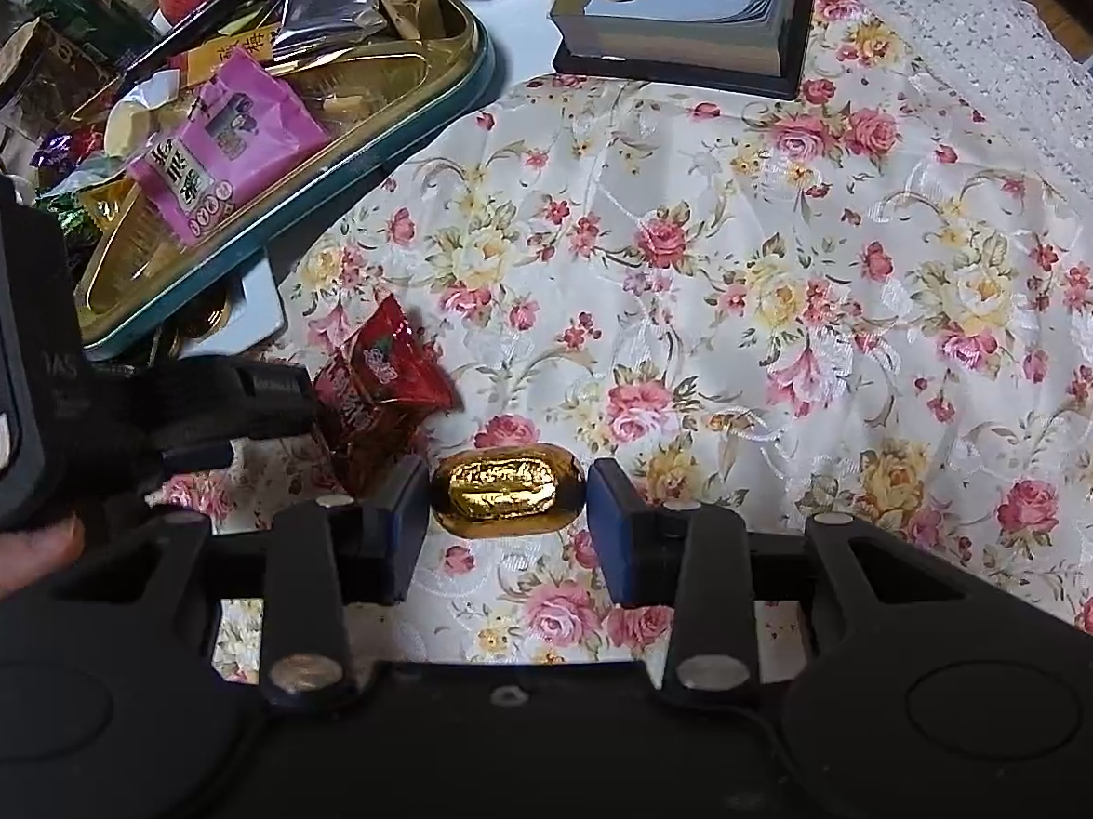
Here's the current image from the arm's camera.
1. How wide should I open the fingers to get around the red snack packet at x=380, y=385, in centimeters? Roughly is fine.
6 cm
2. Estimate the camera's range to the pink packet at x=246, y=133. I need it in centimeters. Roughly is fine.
35 cm
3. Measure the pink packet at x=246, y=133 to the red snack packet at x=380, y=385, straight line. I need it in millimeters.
162 mm
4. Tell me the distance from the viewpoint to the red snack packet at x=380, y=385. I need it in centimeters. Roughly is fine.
31 cm
